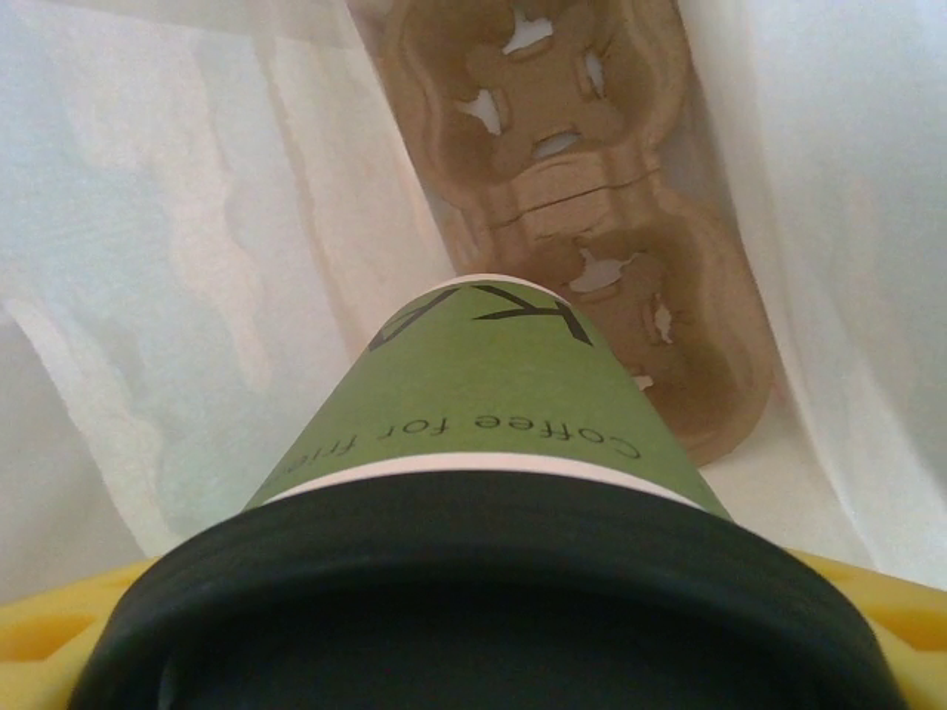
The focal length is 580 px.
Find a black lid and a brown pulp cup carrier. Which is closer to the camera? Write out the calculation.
Black lid: at (419, 590), depth ~ 6.0 cm
Brown pulp cup carrier: at (669, 277), depth ~ 29.3 cm
Depths: 6.0 < 29.3
Answer: black lid
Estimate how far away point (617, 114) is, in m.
0.259
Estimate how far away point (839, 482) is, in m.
0.304
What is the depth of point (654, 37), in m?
0.240
